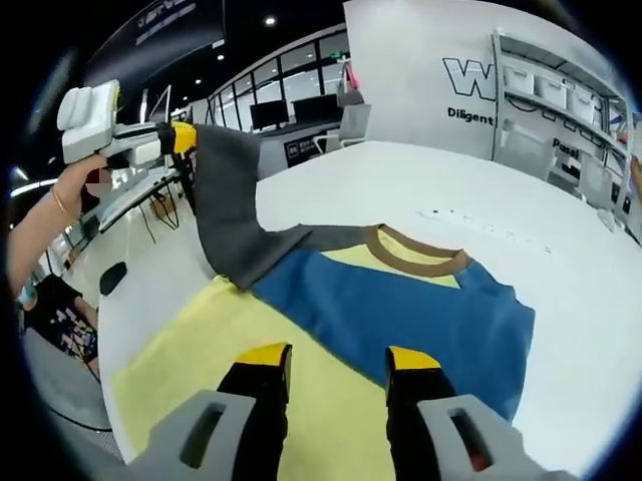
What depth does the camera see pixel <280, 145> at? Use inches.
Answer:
72.0in
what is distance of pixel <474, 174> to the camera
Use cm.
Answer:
48.8cm
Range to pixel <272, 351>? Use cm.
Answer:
9.3cm
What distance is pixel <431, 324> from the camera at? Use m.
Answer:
0.171m
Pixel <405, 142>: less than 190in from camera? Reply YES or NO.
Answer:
YES
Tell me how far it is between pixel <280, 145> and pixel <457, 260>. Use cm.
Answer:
201.6cm
